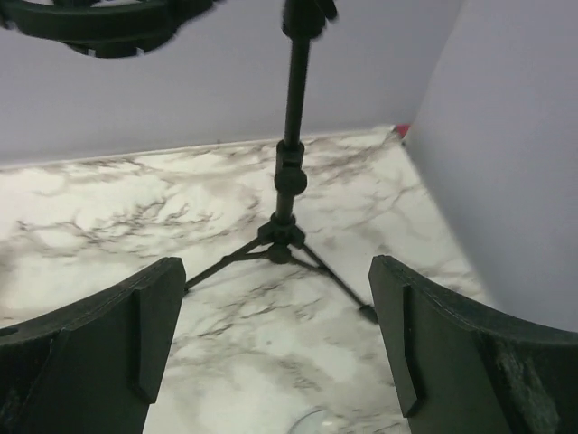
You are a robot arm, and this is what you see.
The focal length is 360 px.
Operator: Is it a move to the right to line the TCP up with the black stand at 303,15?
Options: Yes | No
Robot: Yes
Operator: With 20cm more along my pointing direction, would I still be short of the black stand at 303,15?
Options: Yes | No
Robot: No
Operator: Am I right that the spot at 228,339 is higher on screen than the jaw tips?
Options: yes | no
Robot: no
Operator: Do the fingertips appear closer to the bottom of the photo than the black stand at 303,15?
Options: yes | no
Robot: yes
